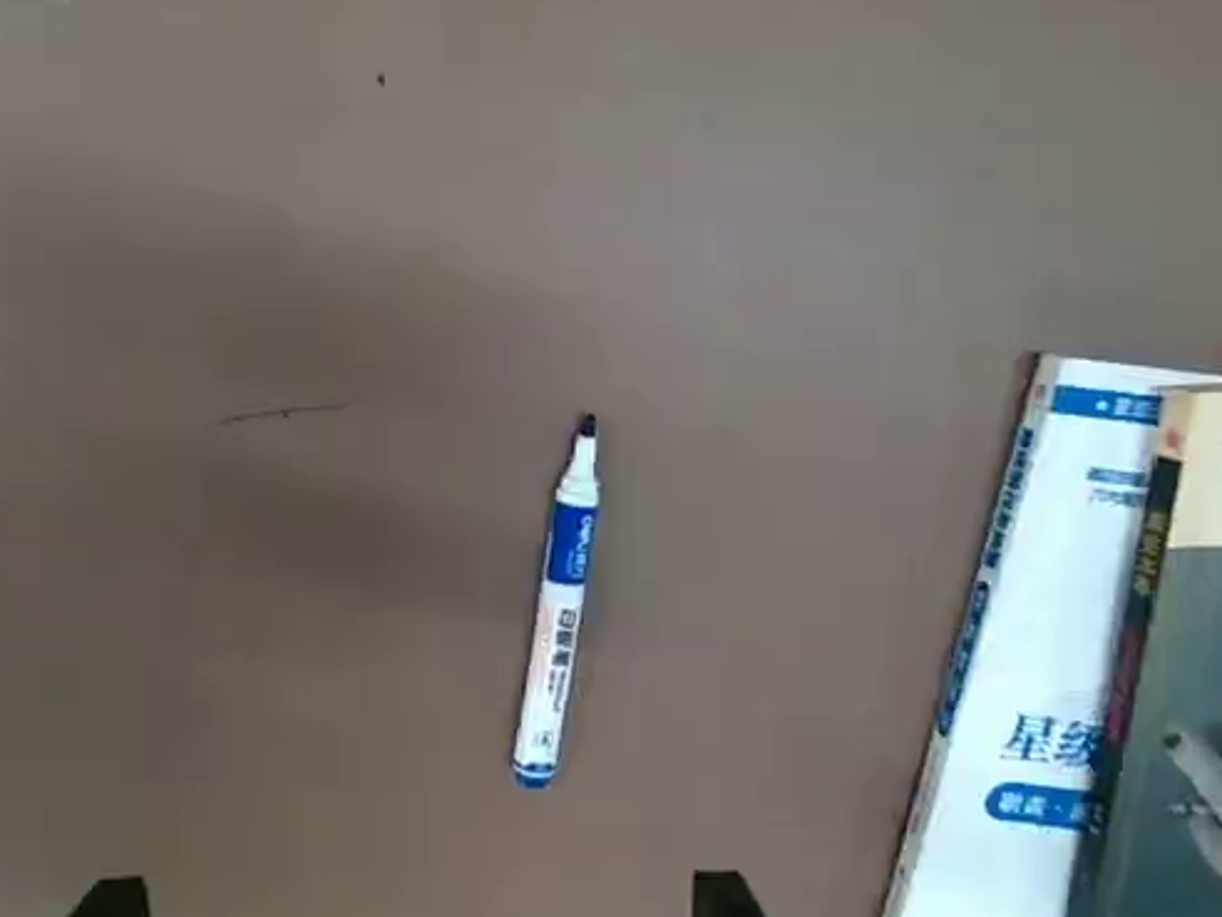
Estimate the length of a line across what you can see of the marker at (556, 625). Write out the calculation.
Actual span: about 13.6 cm
Endpoints: (531, 787), (589, 416)
Apparent span = sqrt((589 - 531)^2 + (787 - 416)^2) = 376 px
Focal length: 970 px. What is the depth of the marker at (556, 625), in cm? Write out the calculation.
Distance = focal length * actual span / apparent span = 970 * 13.6 / 376 = 35.1 cm
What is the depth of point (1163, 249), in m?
0.304
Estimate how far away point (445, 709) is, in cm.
35.9
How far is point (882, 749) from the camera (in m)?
0.353
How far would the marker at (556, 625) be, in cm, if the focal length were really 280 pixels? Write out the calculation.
Distance = focal length * actual span / apparent span = 280 * 13.6 / 376 = 10.1 cm
